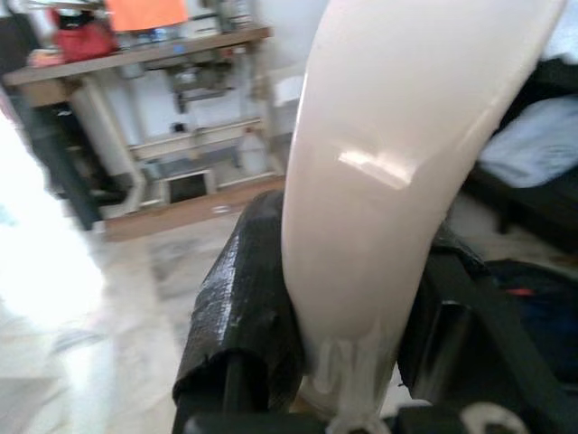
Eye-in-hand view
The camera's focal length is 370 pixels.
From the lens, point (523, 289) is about 83.1 cm away.
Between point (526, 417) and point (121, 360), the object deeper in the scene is point (121, 360).
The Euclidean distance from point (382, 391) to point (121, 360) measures 115.1 cm.
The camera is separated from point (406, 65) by 6.6 cm.
